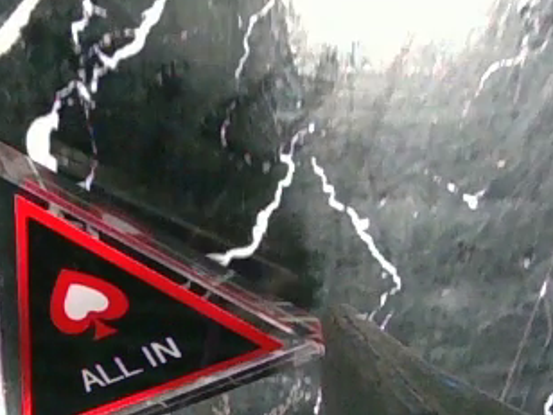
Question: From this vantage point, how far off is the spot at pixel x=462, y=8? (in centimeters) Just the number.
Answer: 13.4

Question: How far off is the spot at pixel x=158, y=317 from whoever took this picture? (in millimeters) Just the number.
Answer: 139

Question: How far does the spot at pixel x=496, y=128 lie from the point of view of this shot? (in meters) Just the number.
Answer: 0.147

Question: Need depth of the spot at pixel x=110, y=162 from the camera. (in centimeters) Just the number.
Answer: 13.3

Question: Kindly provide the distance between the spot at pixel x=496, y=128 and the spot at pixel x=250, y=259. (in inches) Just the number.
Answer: 2.0

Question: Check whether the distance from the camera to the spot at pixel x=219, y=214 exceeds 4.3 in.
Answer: yes

